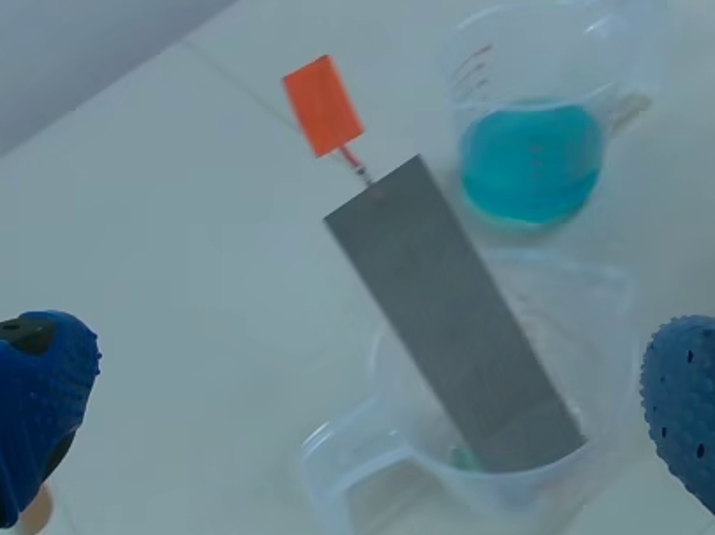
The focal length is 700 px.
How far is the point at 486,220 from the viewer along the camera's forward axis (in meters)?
0.409

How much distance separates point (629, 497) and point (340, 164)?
0.268 m

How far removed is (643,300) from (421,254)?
0.474 feet

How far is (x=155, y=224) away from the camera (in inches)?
18.28

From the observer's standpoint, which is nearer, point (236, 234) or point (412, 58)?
point (236, 234)

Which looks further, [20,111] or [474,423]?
[20,111]

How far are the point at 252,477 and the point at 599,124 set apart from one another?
256mm

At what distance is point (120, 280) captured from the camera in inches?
17.20

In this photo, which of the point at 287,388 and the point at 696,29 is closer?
the point at 287,388

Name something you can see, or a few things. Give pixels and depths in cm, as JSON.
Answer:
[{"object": "plate", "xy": [451, 314], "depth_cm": 28.3}]

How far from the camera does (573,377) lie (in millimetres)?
338

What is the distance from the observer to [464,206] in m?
0.419

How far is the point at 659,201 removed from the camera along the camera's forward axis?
15.45 inches

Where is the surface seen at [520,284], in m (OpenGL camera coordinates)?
(0.086, -0.009, -0.376)

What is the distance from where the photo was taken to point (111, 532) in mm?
324

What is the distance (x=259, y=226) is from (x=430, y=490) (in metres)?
0.207

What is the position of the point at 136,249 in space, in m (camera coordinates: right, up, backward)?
(-0.147, 0.012, -0.453)

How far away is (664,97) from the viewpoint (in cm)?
44.0
